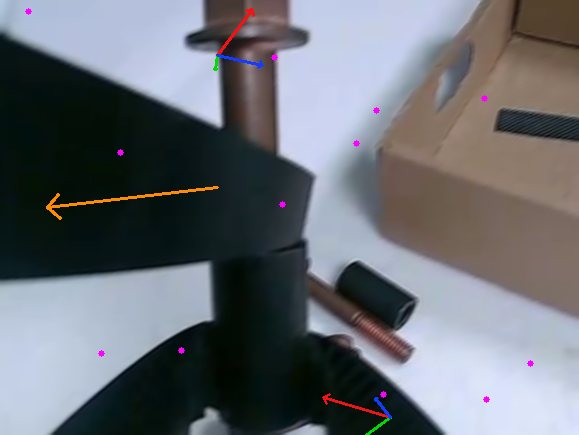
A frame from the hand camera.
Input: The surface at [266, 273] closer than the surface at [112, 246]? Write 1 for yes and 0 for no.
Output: 0
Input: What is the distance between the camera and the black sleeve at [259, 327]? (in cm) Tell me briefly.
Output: The estimated depth of the black sleeve at [259, 327] from the camera is 13 cm.
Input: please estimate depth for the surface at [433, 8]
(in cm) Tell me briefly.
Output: The distance from the camera to the surface at [433, 8] is 44 cm.
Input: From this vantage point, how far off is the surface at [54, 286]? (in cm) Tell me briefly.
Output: The surface at [54, 286] appears at a camera distance of 32 cm.
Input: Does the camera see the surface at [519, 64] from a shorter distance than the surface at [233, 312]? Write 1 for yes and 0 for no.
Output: 0
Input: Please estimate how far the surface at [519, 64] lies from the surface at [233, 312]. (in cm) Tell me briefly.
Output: A string stretched from the surface at [519, 64] to the surface at [233, 312] would measure 32 cm.
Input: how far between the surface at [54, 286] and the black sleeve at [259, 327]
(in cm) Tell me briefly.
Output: The distance from the surface at [54, 286] to the black sleeve at [259, 327] is 23 cm.
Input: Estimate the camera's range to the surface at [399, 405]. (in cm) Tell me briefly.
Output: The surface at [399, 405] has a depth from the camera of 11 cm.
